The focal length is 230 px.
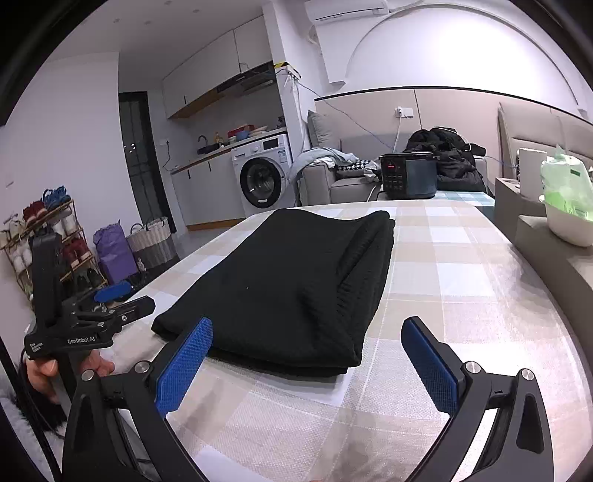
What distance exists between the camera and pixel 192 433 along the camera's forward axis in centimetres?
11.6

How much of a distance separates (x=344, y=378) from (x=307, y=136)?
2.20 meters

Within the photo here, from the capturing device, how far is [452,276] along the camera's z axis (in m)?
0.24

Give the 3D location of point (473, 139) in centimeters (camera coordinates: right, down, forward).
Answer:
(180.8, -126.0, 171.2)

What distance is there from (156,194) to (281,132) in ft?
6.16

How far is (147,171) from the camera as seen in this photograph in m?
2.32

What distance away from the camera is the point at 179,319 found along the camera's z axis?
0.21 metres

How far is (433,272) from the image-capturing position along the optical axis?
253mm

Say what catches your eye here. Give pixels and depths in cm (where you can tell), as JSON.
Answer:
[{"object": "green bag", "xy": [565, 185]}, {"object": "woven basket", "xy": [152, 241], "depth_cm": 134.3}, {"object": "white bowl", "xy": [567, 226]}]

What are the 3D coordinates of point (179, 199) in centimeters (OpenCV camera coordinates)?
(-177.9, -80.0, 278.6)

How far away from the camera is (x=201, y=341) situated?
0.09m

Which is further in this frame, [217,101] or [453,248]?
[217,101]

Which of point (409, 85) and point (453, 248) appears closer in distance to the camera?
point (453, 248)

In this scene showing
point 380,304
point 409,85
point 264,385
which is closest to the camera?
point 264,385

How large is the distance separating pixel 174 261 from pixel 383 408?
68.54 inches

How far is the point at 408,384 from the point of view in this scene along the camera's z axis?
0.14 m

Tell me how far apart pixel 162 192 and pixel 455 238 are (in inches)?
128.08

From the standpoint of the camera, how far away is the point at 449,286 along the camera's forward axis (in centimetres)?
22.3
